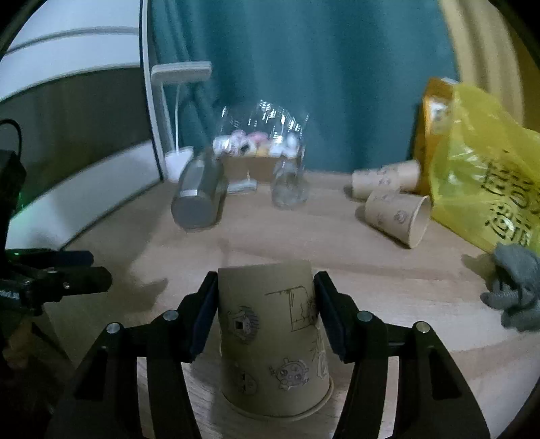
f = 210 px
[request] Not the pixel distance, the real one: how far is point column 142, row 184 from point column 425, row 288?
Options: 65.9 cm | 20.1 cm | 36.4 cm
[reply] 65.9 cm
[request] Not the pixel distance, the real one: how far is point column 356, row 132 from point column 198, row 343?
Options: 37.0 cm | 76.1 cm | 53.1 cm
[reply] 53.1 cm
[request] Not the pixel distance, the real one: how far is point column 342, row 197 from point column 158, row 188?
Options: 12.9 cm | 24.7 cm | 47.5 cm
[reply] 47.5 cm
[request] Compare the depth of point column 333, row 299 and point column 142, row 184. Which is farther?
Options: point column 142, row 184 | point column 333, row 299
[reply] point column 142, row 184
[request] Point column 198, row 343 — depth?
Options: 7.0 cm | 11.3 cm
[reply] 7.0 cm
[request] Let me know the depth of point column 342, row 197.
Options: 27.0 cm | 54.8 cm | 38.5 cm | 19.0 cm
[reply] 38.5 cm
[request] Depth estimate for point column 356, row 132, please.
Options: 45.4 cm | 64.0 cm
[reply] 45.4 cm
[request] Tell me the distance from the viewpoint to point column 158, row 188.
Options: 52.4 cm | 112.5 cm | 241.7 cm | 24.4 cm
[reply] 52.4 cm
